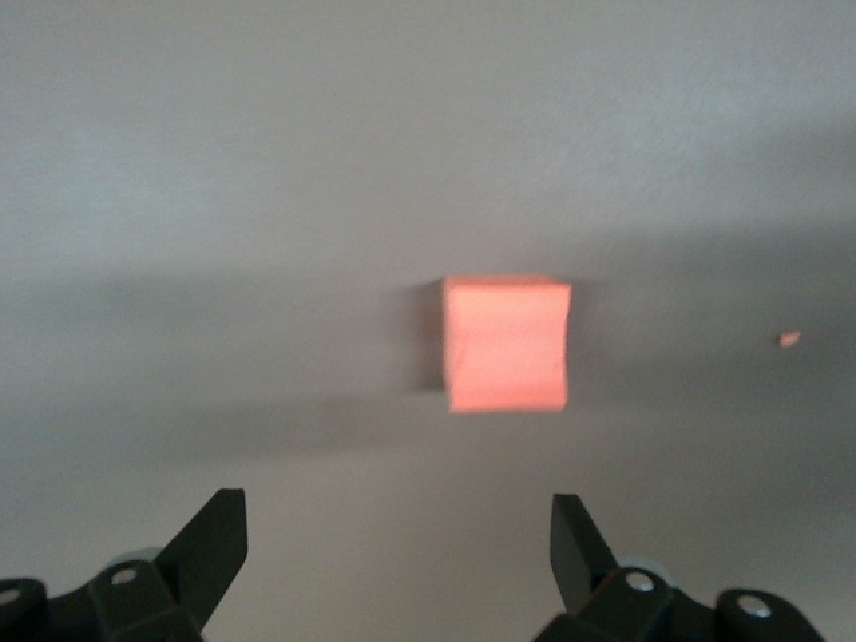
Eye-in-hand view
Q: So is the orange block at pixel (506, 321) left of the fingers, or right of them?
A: Right.
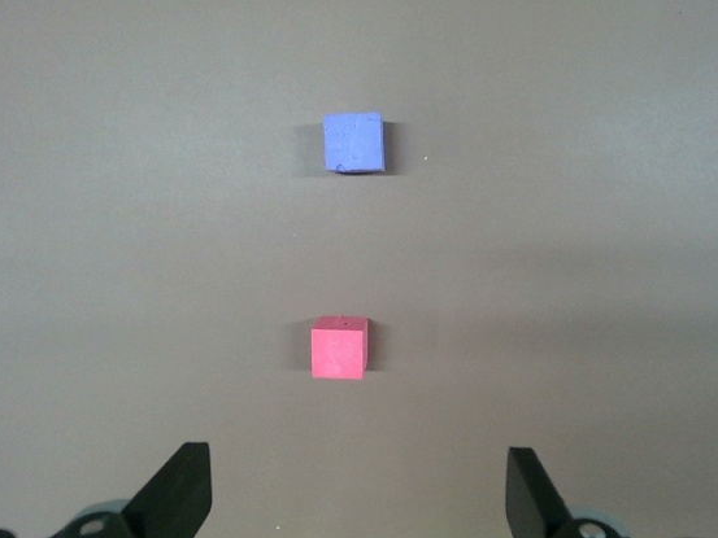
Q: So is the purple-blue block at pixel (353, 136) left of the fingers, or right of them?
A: Left.
